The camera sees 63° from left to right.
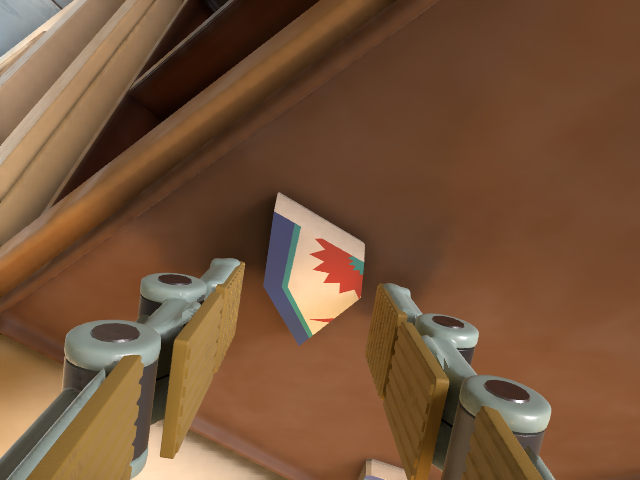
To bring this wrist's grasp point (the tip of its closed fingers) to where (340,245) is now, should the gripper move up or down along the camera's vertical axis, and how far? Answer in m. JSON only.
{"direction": "up", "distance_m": 0.031}

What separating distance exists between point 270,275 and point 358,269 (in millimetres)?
37

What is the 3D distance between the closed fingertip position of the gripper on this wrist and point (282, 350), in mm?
90

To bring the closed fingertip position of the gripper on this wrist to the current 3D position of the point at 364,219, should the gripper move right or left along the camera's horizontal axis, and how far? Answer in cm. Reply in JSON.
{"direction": "right", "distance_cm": 2.3}

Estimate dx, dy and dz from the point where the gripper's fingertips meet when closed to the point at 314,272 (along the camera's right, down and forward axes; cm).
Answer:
(0.3, -2.0, 1.7)

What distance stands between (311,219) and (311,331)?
0.219 ft

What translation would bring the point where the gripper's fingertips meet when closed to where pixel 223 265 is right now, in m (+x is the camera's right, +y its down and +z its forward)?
(-0.032, -0.023, 0.005)

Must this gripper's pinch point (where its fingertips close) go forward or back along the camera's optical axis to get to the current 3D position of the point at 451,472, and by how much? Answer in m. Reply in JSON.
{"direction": "back", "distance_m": 0.070}

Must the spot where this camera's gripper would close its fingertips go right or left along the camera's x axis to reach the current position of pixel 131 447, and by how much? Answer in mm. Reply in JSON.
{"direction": "left", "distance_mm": 37}

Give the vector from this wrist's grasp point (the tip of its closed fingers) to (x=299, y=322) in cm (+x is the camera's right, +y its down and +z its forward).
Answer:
(-0.4, 0.5, 4.4)

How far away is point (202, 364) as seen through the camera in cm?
14.9

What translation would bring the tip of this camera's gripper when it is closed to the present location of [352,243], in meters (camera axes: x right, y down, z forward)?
(0.019, -0.032, 0.013)

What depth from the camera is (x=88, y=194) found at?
0.722 feet

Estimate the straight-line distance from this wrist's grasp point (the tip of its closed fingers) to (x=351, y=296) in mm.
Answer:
34

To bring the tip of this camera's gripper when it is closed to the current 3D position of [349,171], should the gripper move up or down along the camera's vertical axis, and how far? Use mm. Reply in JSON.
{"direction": "up", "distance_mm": 58}

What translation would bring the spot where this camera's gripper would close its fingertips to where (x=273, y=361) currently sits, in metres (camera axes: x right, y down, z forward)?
(-0.020, 0.034, 0.094)

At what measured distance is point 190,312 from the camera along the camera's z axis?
0.148 meters

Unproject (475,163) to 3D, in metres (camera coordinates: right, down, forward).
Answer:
(0.055, -0.027, 0.183)

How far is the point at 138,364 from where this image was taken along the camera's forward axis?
0.114 meters

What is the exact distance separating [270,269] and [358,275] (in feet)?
0.119
